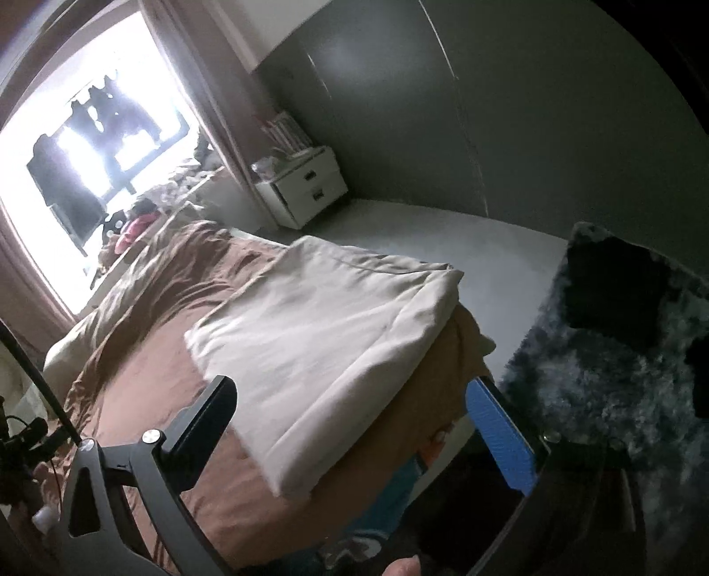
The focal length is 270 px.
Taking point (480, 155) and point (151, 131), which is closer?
point (480, 155)

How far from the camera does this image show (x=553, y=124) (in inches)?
24.97

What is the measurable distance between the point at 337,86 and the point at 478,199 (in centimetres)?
98.5

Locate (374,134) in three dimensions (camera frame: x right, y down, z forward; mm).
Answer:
(130, -916, 1357)

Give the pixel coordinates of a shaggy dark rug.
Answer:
(621, 368)

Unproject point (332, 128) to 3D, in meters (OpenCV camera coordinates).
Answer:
(-0.121, -1.093, 1.540)

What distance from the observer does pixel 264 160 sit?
1572 millimetres

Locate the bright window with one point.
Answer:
[86,149]

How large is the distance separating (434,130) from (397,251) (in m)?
0.621

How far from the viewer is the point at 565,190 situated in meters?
0.787

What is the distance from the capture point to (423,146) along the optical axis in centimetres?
119.5

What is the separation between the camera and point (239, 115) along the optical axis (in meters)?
1.373

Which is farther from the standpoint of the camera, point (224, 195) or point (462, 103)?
point (224, 195)

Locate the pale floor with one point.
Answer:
(443,239)

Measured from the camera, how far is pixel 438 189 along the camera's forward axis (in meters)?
1.358

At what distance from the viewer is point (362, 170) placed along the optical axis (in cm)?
166.4

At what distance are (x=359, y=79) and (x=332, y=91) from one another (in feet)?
0.796

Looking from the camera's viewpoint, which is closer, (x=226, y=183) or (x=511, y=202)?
(x=511, y=202)

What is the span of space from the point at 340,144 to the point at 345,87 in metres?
0.449

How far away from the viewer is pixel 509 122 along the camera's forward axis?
773mm
